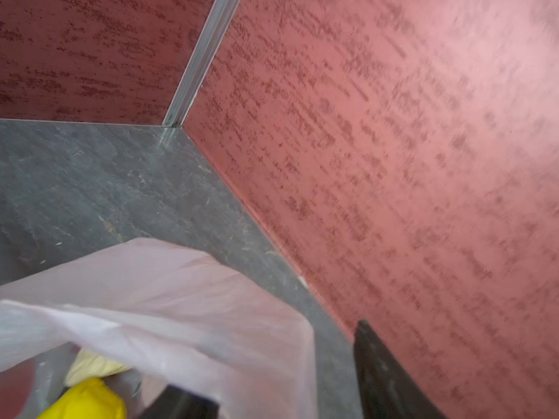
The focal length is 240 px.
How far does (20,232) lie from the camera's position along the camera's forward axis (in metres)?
0.321

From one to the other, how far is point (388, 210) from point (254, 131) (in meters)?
0.365

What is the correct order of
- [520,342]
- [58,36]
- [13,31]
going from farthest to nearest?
[520,342]
[58,36]
[13,31]

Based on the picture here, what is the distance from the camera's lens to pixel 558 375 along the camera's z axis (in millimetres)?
419

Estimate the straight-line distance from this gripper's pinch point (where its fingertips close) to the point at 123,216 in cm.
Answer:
42.4

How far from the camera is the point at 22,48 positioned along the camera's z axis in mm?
389

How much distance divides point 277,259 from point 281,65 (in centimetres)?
42.9

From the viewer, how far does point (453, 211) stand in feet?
1.416

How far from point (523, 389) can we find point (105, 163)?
905mm

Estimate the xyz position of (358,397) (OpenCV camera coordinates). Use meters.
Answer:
(0.165, 0.363, 0.490)

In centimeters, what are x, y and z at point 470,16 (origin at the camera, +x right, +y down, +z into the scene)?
(30.5, -28.8, 35.9)

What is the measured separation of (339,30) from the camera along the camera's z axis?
1.492ft

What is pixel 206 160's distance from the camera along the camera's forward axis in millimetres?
663

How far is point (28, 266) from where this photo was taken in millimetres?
305

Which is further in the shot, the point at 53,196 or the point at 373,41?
the point at 373,41

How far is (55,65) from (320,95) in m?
0.499

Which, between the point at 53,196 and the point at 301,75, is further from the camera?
the point at 301,75

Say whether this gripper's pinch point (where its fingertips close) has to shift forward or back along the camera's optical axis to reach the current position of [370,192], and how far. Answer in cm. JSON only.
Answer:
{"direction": "forward", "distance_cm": 40.1}

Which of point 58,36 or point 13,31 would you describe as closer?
point 13,31

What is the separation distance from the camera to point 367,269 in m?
0.542

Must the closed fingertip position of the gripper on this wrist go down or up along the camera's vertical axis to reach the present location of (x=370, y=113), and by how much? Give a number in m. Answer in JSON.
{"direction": "up", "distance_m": 0.227}

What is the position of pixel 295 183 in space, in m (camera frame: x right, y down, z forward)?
(0.039, -0.060, 0.579)

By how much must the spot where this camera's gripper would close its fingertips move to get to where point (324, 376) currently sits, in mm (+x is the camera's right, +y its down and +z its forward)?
(87, 261, 375)

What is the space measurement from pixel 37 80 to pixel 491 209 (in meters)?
0.837

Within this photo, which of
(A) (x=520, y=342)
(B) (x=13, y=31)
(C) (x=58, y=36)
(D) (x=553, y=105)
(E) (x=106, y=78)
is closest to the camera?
(D) (x=553, y=105)

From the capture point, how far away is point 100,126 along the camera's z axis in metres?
0.507

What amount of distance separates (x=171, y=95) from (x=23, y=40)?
299 mm
